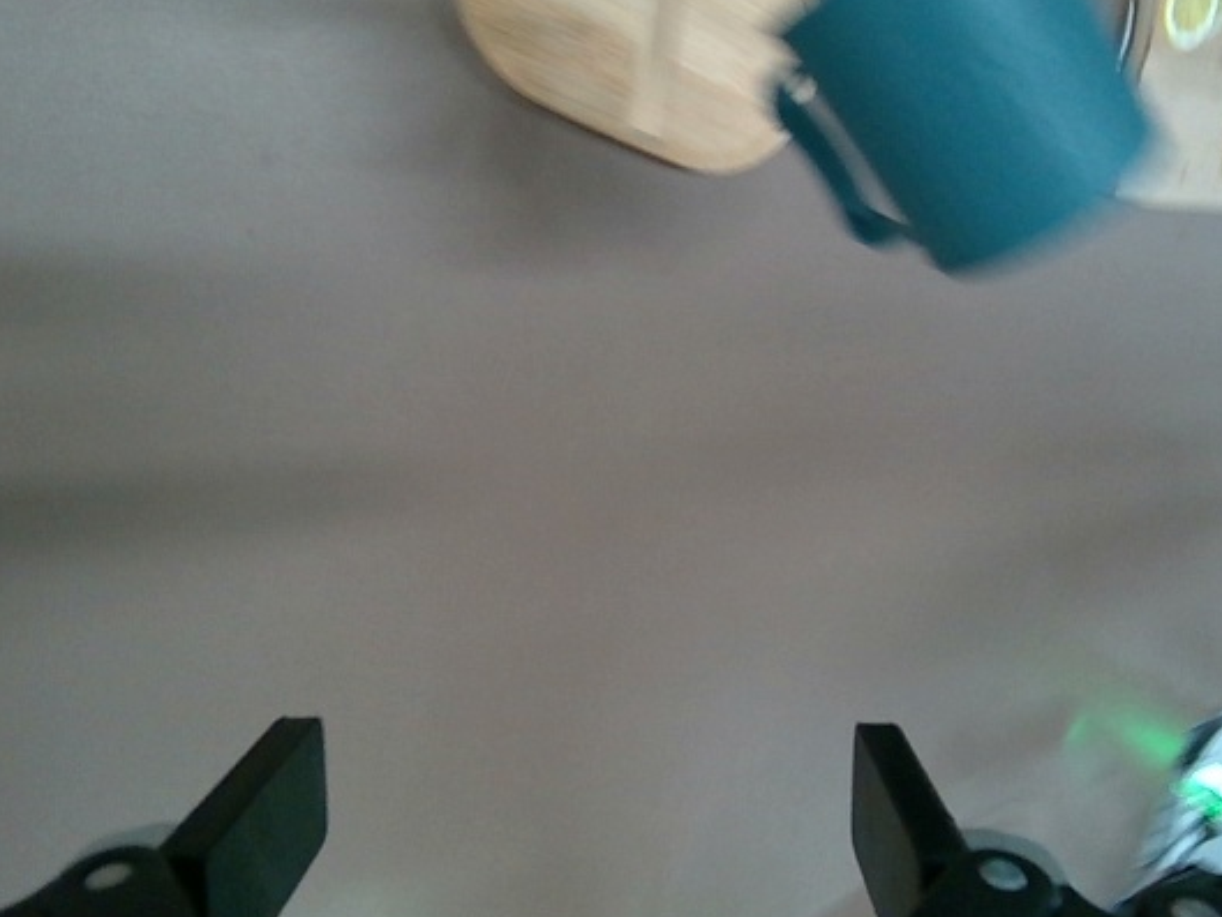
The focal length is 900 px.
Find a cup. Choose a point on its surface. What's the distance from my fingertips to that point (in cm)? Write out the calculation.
Where the fingertips would meet: pixel (593, 738), depth ≈ 16.4 cm
Cup: pixel (957, 84), depth ≈ 23.8 cm
Ahead = object depth - fingertip depth = 23.8 - 16.4 = 7.4 cm
Right of the fingertips ≈ 9.3 cm
Down from the fingertips ≈ -14.7 cm
Straight-line distance = √(ahead² + right² + down²) = √(7.4² + 9.3² + (-14.7)²) = 18.9 cm
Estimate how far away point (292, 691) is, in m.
0.459
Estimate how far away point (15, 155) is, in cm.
33.5
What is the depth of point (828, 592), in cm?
67.2
